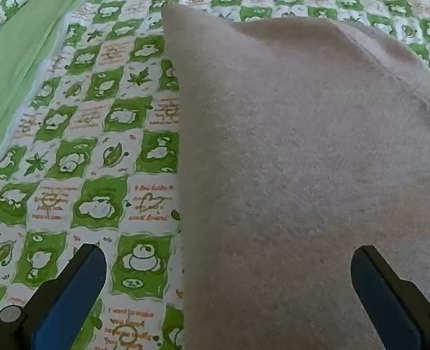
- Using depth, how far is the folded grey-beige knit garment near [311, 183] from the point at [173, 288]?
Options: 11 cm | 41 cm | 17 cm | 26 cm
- 11 cm
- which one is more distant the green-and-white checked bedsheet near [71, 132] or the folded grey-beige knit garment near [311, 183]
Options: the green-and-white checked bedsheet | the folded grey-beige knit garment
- the green-and-white checked bedsheet
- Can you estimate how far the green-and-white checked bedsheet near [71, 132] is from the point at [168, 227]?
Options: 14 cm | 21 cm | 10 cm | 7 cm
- 14 cm
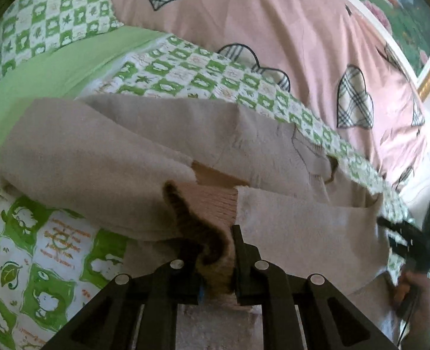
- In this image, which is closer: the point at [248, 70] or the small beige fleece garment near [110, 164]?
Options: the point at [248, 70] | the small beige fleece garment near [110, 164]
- the small beige fleece garment near [110, 164]
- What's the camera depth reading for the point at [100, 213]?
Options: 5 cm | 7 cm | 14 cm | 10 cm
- 10 cm
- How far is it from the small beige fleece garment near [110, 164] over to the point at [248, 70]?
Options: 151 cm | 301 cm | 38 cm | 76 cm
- 38 cm
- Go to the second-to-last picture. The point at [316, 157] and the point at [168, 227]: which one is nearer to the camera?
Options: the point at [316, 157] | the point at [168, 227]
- the point at [316, 157]
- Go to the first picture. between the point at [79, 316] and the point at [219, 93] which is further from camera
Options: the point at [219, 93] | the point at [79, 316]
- the point at [219, 93]
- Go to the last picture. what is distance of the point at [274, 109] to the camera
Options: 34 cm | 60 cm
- 34 cm
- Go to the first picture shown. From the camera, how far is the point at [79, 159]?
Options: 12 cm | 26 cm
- 26 cm
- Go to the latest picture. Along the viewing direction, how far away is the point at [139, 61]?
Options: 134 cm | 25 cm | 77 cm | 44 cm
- 25 cm
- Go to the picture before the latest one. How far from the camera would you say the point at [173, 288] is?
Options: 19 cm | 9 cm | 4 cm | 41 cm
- 19 cm
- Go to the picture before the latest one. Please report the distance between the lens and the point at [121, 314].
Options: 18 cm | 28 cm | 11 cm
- 18 cm
